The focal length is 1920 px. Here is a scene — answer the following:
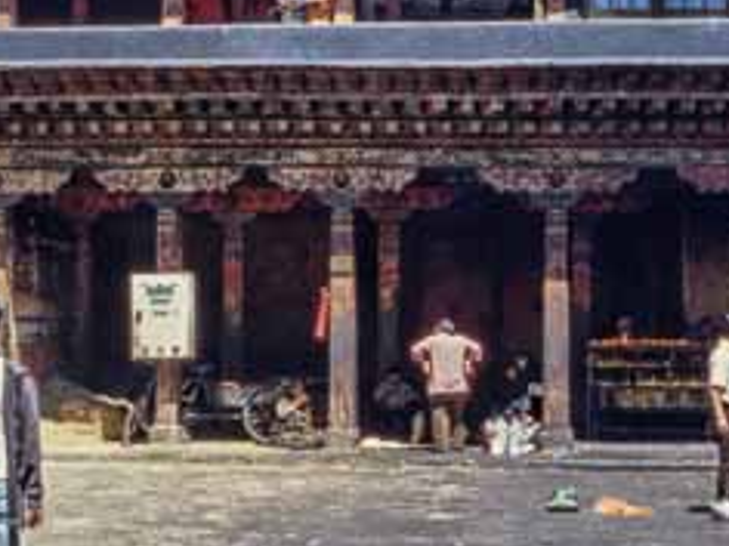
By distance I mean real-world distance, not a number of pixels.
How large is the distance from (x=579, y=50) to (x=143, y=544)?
9942 mm

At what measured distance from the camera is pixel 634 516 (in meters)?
15.2

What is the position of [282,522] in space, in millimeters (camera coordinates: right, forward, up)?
(-623, 14655, -1897)

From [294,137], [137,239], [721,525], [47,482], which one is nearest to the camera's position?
[721,525]

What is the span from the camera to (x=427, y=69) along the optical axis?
816 inches

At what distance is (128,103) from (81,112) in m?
0.57

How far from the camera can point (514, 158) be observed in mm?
21188

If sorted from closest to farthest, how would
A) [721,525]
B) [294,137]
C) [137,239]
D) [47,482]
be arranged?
[721,525] < [47,482] < [294,137] < [137,239]

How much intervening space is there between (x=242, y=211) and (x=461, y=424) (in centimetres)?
403

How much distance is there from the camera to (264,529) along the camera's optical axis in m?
14.2

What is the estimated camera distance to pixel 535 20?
850 inches

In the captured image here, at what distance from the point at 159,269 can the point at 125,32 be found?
2.78 meters

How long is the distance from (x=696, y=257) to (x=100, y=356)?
7.89 meters

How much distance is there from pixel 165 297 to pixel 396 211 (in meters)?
3.92

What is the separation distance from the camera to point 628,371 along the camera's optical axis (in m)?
22.2

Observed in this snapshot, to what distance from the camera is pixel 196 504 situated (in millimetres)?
16118

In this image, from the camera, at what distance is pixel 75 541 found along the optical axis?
43.8 ft

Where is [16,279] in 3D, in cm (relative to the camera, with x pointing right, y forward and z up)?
(-417, 2300, -7)

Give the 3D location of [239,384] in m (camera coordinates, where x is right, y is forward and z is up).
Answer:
(-1.47, 22.50, -1.30)

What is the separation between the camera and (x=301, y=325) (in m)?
25.5

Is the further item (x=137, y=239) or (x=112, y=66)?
(x=137, y=239)

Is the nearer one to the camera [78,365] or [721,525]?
[721,525]
